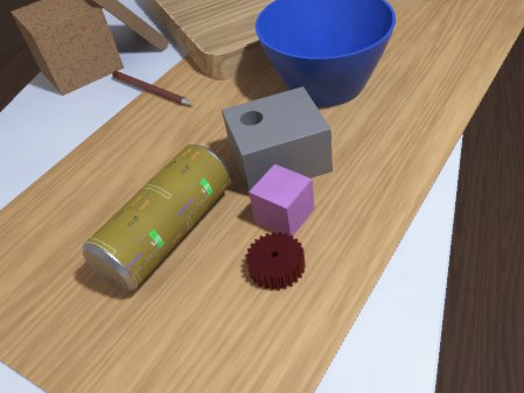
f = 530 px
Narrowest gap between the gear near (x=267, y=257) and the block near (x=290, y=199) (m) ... 0.008 metres
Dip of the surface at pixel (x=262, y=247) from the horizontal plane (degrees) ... 0°
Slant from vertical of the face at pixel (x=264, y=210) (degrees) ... 0°
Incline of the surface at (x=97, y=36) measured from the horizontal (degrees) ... 90°
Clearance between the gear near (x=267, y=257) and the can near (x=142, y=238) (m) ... 0.055 metres
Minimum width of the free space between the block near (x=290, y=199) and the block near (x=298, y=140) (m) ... 0.007 metres
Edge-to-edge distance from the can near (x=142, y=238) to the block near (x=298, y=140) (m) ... 0.013 metres
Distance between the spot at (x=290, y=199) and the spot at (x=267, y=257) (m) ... 0.050 metres
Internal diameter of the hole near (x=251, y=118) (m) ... 0.021 metres
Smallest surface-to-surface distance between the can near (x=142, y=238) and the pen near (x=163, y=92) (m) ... 0.114 metres
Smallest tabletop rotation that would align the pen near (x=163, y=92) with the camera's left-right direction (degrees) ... 37°
